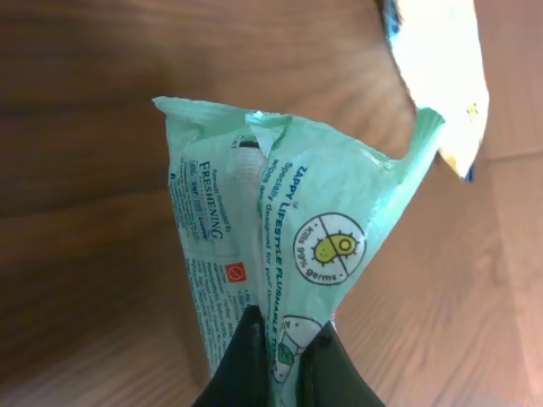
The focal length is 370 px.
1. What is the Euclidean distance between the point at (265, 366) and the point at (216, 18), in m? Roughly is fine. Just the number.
0.16
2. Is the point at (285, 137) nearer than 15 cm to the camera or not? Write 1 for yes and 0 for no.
1
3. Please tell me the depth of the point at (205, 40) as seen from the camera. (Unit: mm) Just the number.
169
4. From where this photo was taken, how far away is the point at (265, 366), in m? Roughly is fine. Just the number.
0.07
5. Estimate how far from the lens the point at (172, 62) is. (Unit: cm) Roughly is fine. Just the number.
15
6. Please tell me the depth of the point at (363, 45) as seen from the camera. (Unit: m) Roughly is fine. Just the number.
0.29
